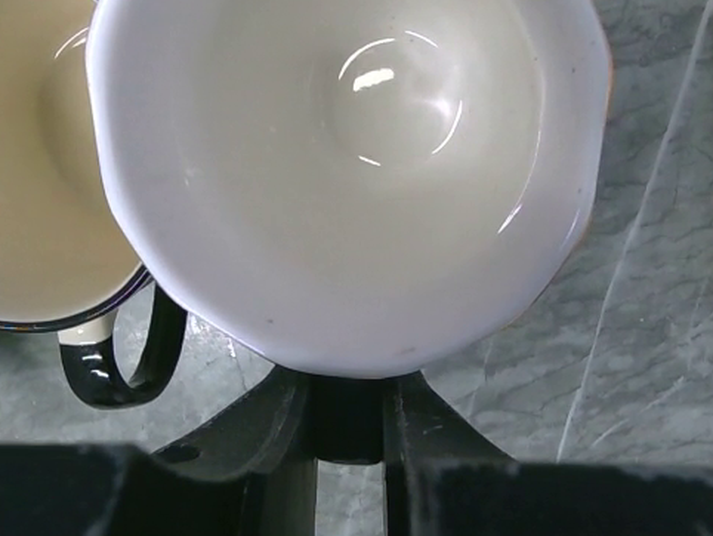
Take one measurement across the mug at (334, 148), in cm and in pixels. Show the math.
Actual size ≈ 8.2 cm
Endpoints: (98, 148), (601, 148)
Size in pixels = 601 - 98 = 503 px
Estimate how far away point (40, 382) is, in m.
0.245
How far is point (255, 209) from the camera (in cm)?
10.9
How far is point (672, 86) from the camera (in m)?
0.197
